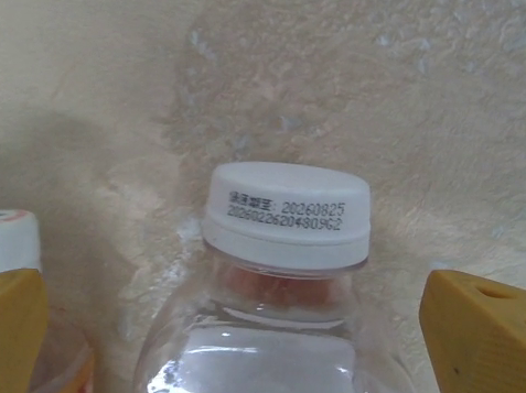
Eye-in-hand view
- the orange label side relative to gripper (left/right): left
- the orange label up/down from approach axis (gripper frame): down: 39 mm
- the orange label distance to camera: 115 mm
